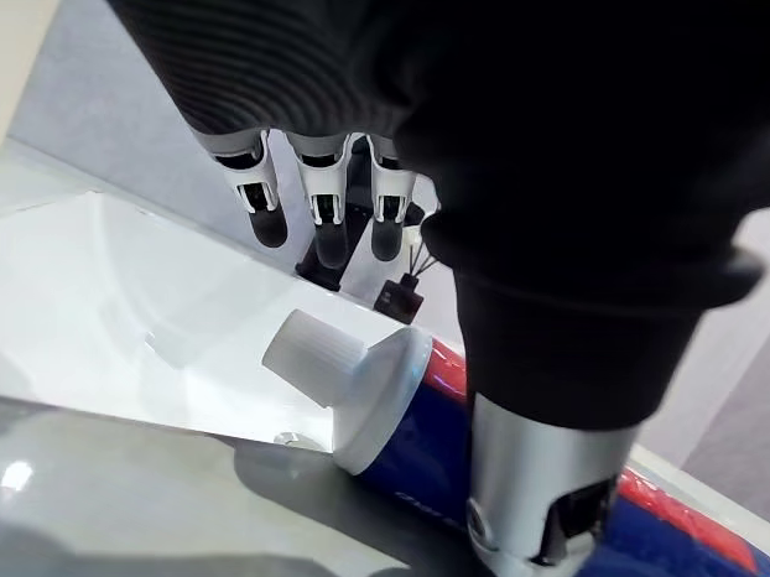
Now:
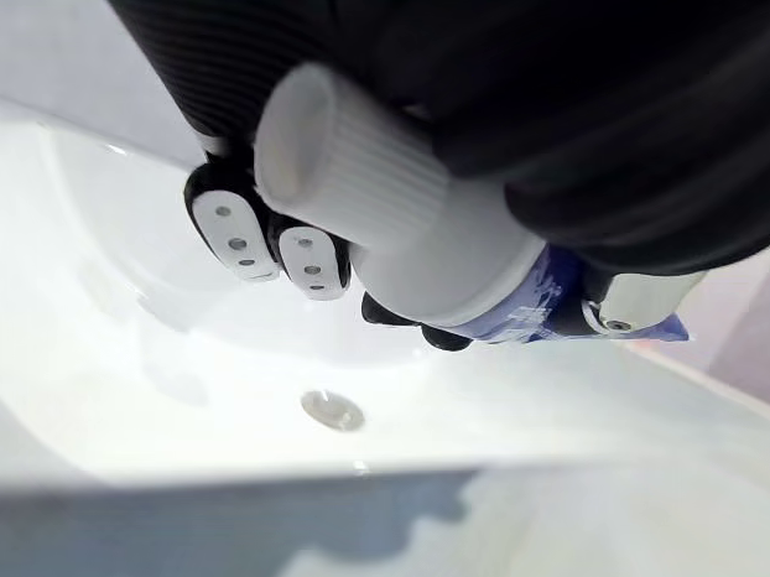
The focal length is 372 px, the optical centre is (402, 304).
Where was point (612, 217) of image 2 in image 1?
on the gripper
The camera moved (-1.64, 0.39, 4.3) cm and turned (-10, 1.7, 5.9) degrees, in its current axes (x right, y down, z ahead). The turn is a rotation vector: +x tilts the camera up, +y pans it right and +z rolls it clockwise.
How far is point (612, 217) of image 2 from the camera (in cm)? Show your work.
In image 1: it moves with the camera, so can't triangulate
Depth ≈ 5.4 cm
